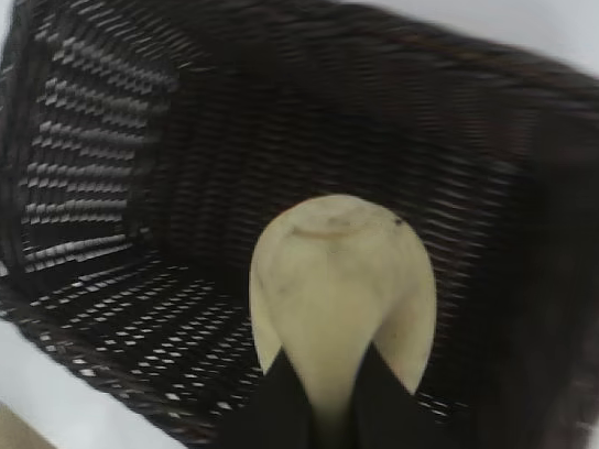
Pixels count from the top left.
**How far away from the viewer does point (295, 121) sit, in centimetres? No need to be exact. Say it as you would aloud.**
thirty-three centimetres

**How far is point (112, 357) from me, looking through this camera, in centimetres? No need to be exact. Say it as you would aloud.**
twenty-seven centimetres

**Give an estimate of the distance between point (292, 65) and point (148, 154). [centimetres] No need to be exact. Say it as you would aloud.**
thirteen centimetres

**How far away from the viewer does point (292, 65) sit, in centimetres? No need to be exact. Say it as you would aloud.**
twenty-eight centimetres

